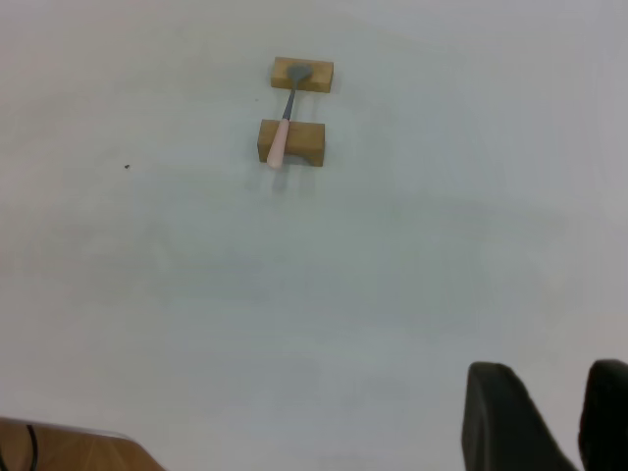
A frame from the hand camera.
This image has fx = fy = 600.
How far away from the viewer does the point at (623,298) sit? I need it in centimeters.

45.5 centimeters

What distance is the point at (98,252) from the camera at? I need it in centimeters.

46.9 centimeters

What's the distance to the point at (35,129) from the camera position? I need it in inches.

20.6 inches

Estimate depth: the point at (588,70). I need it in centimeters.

56.0 centimeters

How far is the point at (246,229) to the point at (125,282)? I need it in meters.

0.101 meters

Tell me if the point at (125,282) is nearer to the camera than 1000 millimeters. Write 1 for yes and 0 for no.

1

